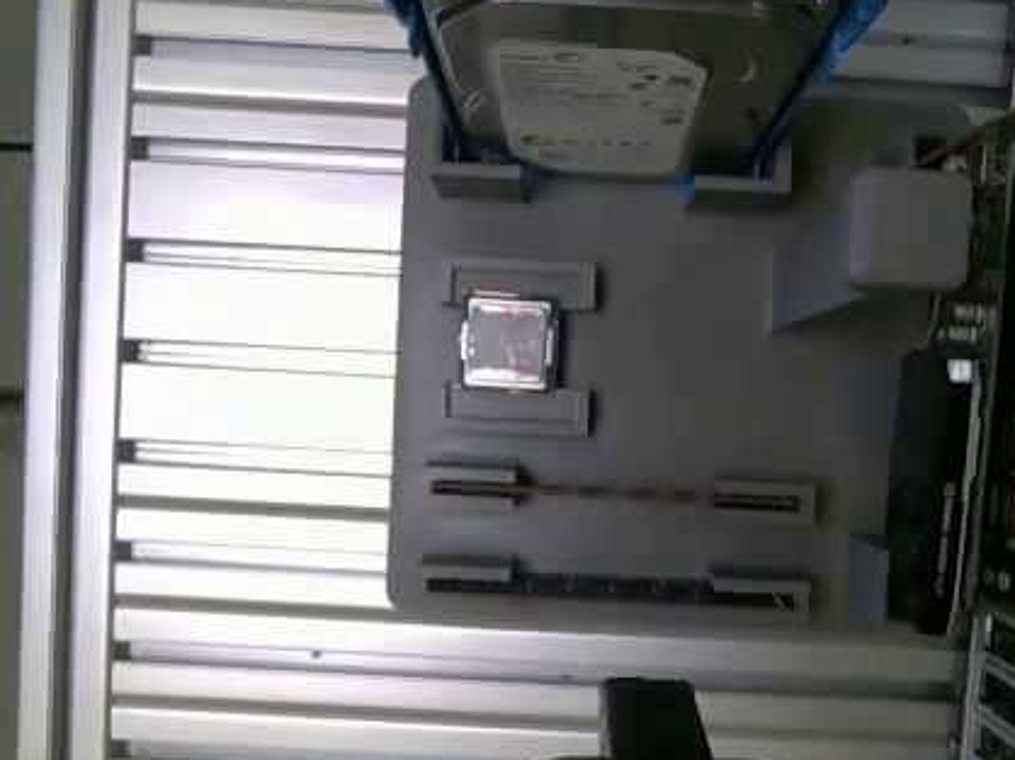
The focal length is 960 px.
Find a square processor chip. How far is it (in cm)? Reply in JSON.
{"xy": [506, 333], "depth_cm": 35.7}
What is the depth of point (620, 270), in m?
0.367
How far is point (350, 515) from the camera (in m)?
0.378
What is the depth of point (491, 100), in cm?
28.7
